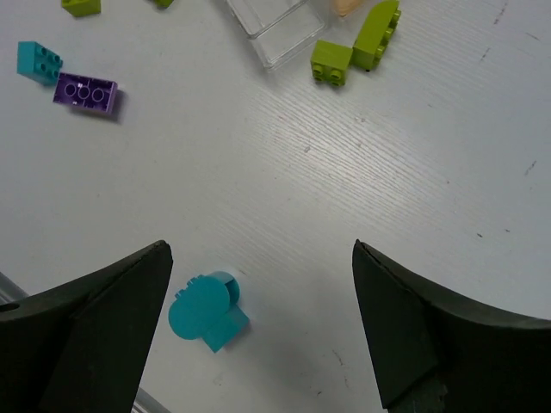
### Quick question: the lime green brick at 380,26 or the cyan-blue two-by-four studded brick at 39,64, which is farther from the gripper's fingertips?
The cyan-blue two-by-four studded brick.

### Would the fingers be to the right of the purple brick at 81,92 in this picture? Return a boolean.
True

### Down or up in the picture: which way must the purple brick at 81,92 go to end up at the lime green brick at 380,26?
Up.

